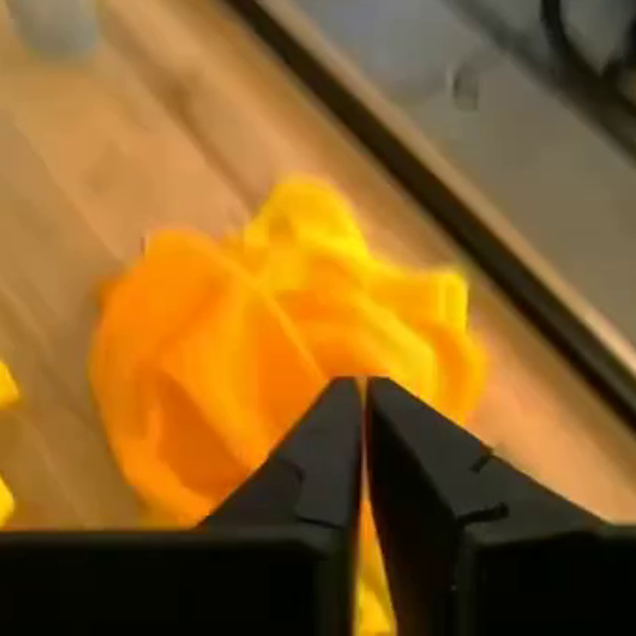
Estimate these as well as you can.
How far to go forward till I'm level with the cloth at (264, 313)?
Approximately 0.181 m
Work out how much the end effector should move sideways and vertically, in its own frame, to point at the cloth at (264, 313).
Left: 0.033 m; down: 0.056 m
